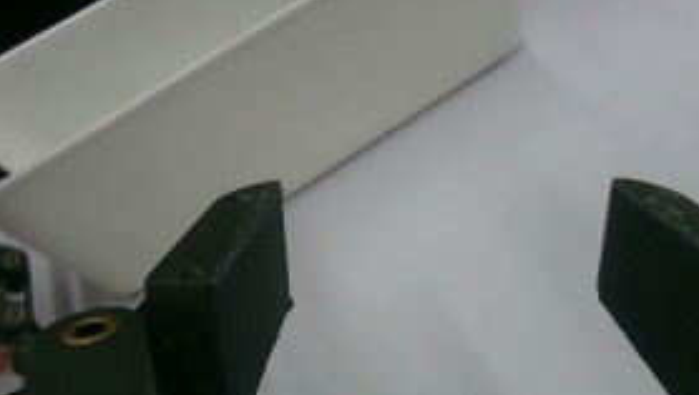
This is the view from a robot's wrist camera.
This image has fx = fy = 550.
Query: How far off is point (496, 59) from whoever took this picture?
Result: About 30.1 centimeters from the camera.
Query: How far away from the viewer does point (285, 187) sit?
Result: Estimated at 28.9 centimeters.
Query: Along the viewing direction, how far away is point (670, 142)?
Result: 24.3 centimeters from the camera.
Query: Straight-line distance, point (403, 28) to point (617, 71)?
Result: Roughly 11.8 centimeters in a straight line.
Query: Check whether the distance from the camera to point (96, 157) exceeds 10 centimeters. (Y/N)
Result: Y
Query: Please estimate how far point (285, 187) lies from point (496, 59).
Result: It comes to 13.5 centimeters.
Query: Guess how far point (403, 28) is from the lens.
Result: 25.7 centimeters or so.
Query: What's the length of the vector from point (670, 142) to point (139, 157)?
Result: I get 23.6 centimeters.
